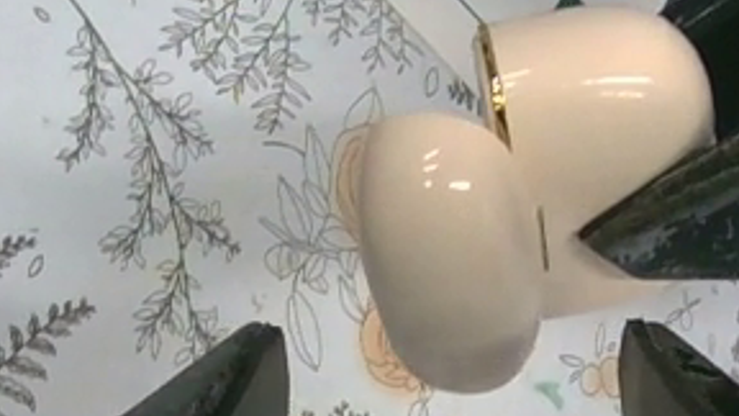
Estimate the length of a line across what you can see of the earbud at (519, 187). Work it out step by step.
Physical size ≈ 5.2 cm
Edges: (370, 285), (702, 70)
Size in the image = √((702 − 370)² + (285 − 70)²) = 396 px
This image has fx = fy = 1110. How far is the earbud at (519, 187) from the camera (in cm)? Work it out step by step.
Depth = focal length × physical size / size in the image = 1110 × 5.2 / 396 = 14.6 cm
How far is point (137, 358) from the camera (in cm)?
25.8
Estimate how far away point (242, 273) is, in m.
0.28
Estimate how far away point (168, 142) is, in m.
0.27
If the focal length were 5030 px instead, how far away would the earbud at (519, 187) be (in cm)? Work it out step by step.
Depth = focal length × physical size / size in the image = 5030 × 5.2 / 396 = 66.1 cm
